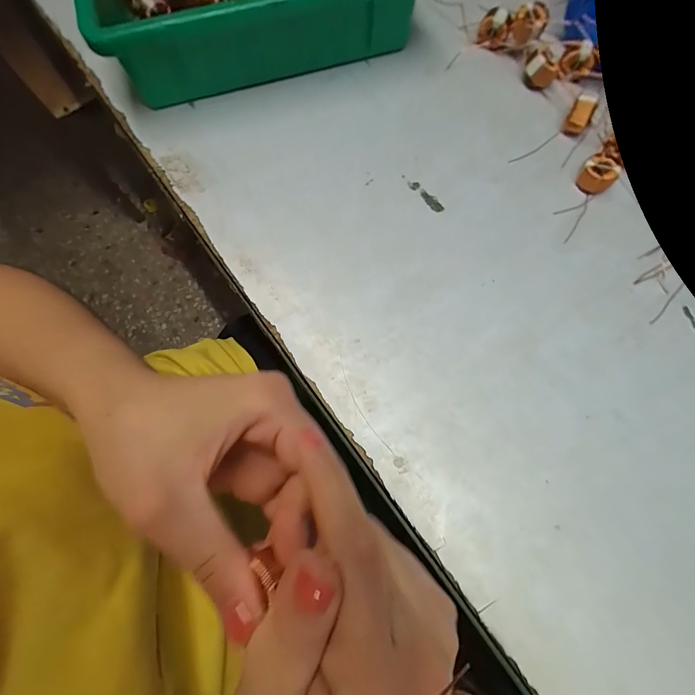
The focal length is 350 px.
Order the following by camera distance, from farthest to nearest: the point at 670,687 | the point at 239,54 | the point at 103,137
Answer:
the point at 103,137 > the point at 239,54 > the point at 670,687

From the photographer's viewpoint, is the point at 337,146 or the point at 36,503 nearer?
the point at 36,503

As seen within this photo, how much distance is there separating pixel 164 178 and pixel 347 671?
311 mm

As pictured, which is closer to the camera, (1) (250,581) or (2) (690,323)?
(1) (250,581)

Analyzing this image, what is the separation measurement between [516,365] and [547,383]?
0.021 m

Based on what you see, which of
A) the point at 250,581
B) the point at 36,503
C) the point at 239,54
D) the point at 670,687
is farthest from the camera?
the point at 239,54

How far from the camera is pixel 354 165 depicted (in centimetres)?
26.5

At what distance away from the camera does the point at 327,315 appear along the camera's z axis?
0.236 metres

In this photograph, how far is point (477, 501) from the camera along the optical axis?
204mm

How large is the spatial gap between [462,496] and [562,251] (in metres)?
0.175

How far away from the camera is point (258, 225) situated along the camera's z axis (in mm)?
258

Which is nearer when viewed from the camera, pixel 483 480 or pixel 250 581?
pixel 250 581

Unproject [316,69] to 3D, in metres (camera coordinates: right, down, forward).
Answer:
(-0.026, -0.228, 0.291)

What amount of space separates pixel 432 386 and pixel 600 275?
0.457 feet

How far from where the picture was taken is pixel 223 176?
0.868ft

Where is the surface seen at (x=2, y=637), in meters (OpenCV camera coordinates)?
(-0.130, 0.109, 0.134)

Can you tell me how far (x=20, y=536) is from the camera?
0.147 metres

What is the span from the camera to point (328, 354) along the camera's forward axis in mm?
228

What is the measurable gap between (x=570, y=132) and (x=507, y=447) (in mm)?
240

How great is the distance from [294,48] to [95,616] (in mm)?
366

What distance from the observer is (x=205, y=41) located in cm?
23.8

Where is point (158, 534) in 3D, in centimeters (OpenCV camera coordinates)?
(-6.5, 6.5, 12.2)

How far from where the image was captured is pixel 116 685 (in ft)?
0.500
